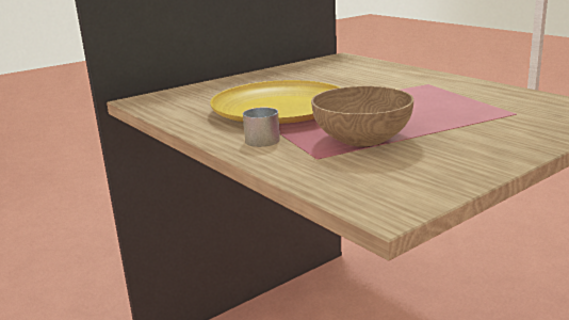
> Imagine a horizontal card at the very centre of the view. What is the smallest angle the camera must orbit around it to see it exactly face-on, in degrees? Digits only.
69
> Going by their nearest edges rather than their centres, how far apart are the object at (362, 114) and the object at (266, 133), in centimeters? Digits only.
5.9
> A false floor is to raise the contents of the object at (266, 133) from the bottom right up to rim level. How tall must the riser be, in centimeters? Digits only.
4.9
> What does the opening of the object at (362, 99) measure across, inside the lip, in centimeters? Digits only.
16.3
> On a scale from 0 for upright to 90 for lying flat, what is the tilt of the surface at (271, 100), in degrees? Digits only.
89
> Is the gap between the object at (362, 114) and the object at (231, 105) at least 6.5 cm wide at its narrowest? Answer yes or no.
no
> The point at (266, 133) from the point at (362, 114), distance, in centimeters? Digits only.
17.7
